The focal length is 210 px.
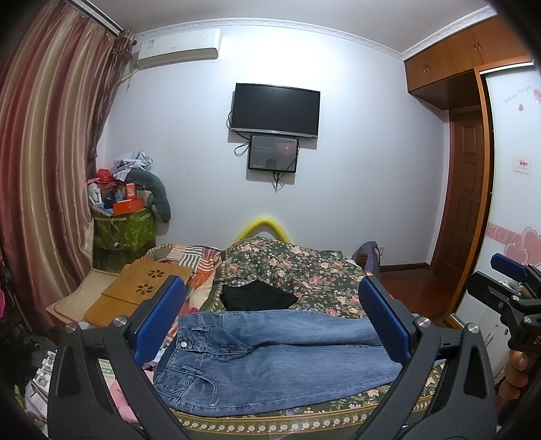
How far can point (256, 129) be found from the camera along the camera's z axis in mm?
1580

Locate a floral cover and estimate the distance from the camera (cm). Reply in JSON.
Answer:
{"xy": [304, 271], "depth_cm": 94.1}

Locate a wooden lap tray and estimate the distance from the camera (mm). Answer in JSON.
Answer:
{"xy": [142, 288], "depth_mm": 706}

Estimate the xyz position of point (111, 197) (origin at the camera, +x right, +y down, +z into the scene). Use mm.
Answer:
(-1338, -181, 1349)

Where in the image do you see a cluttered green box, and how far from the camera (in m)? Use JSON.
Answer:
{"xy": [125, 223], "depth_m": 1.273}

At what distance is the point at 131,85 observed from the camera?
4.585ft

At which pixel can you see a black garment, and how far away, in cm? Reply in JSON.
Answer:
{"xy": [257, 296], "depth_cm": 74.0}

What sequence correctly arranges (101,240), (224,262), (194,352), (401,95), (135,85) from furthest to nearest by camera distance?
(401,95), (135,85), (101,240), (224,262), (194,352)

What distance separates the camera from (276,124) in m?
1.578

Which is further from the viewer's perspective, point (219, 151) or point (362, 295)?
point (219, 151)

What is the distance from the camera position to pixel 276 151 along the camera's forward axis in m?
1.634

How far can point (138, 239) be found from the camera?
4.510 feet

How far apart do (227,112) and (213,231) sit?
1053 mm

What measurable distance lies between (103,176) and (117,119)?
0.591 meters

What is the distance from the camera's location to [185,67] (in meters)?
1.433

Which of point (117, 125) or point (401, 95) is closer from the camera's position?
point (117, 125)

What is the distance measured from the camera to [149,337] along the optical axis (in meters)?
0.068

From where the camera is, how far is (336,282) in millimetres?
839

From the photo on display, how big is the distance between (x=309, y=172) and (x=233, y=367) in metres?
1.635

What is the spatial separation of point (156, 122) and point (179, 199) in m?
0.770

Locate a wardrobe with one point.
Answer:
[507,203]

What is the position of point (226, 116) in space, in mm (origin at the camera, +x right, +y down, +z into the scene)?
(-389, -875, 1594)
